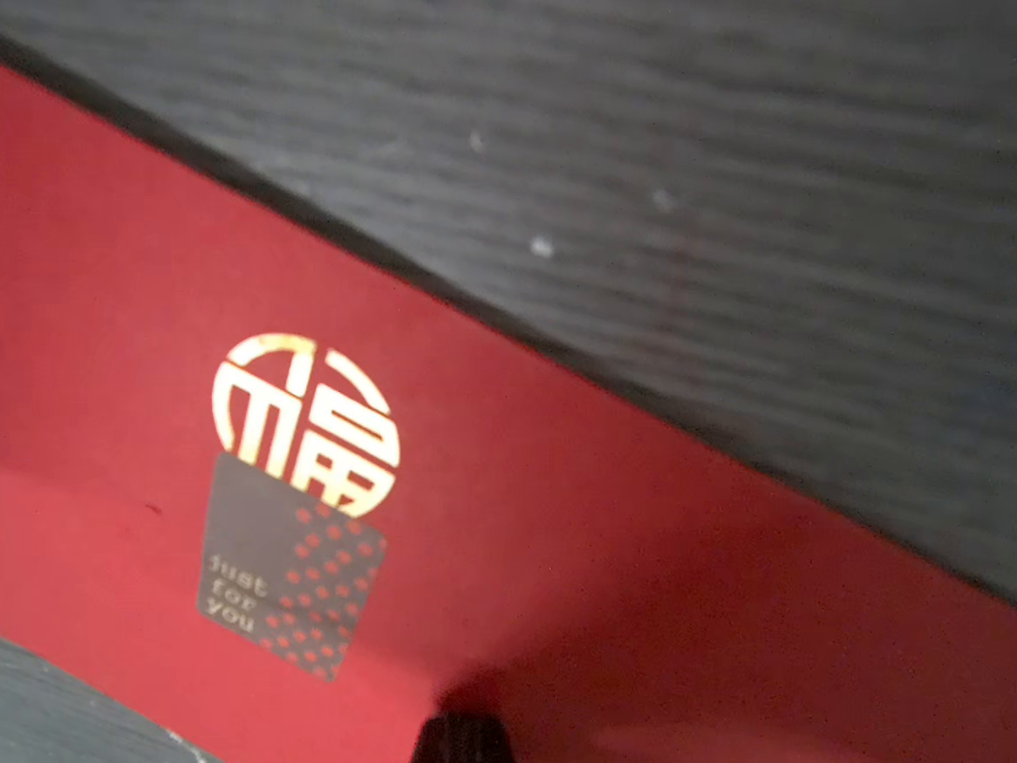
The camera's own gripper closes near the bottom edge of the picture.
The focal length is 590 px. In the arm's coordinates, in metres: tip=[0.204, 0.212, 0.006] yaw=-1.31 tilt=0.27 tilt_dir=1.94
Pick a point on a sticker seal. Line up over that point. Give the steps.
Sticker seal: pixel (295, 576)
Spot straight below the gripper: (486, 746)
Offset right in the image ≈ -0.028 m
Offset up in the image ≈ 0.029 m
Image right, in the arm's axes = (cos(yaw), sin(yaw)) = (cos(-1.31), sin(-1.31)) = (0.258, -0.966)
Image up, in the arm's axes = (-sin(yaw), cos(yaw)) = (0.966, 0.258)
Move = offset right · image right + offset up · image up = -0.028 · (0.258, -0.966) + 0.029 · (0.966, 0.258) = (0.021, 0.035) m
Goal = tip + move = (0.204, 0.212) + (0.021, 0.035) = (0.225, 0.247) m
Distance to move = √(0.021² + 0.035²) = 0.041 m
Lined up to begin with (within 0.02 m)? 0.041 ≥ 0.02, so no
